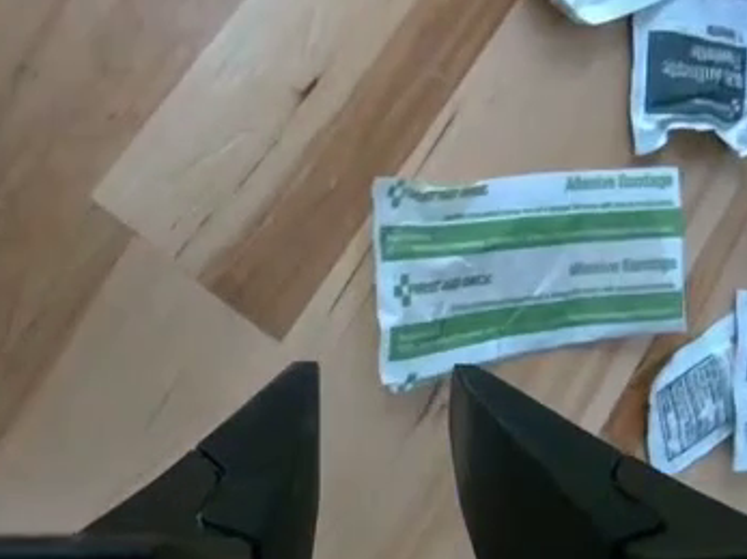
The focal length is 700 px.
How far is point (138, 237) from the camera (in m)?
0.119
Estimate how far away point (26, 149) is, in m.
0.109
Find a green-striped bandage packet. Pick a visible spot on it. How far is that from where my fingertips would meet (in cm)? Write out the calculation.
Where the fingertips would meet: at (386, 402), depth: about 11.0 cm
Green-striped bandage packet: at (530, 271), depth: about 16.1 cm
Forward = object depth - fingertip depth = 16.1 - 11.0 = 5.1 cm
Right of the fingertips: about 3.8 cm
Down from the fingertips: about -2.1 cm
Total distance = sqrt(forward^2 + right^2 + down^2) = sqrt(5.1^2 + 3.8^2 + (-2.1)^2) = 6.7 cm
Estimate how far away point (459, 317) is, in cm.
15.3
